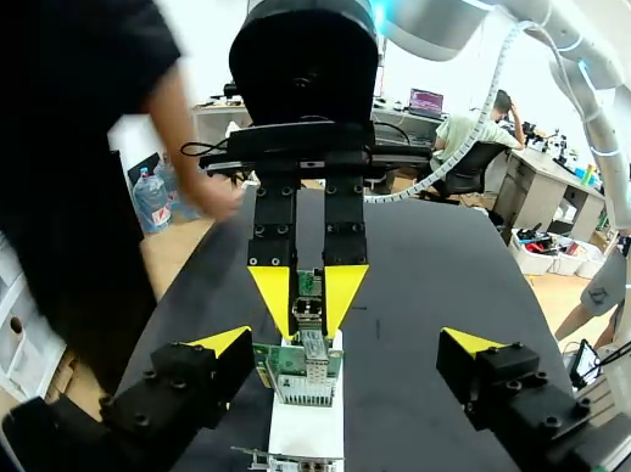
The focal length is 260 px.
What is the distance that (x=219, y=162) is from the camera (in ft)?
0.475

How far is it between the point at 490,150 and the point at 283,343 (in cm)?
172.0

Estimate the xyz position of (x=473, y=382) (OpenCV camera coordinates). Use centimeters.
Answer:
(5.1, 5.0, 6.3)

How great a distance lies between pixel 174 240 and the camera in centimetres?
168.9

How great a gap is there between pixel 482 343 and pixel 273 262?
0.322 feet

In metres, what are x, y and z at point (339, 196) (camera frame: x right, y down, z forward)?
(0.012, -0.020, 0.130)

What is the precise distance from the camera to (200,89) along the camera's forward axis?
2.333 metres

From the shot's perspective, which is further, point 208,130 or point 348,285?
point 208,130

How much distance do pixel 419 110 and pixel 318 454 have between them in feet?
8.914

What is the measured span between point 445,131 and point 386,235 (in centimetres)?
139.3

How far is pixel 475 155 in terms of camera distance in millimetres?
1382

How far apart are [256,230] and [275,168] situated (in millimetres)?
36

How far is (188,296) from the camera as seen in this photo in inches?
14.66

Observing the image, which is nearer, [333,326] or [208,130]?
[333,326]

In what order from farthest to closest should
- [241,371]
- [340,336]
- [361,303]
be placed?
1. [361,303]
2. [340,336]
3. [241,371]

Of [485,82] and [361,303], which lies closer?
[361,303]

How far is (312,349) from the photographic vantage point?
5.52 inches

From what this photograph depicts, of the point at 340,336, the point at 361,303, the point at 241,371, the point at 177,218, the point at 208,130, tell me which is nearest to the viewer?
the point at 241,371

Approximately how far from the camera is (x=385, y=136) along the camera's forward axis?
2442 mm

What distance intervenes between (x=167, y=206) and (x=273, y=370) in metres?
2.022

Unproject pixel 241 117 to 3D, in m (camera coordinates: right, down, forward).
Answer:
(-0.960, -1.482, 2.898)

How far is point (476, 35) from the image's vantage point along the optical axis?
1.754 meters

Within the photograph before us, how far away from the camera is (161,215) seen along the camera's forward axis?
1741 mm
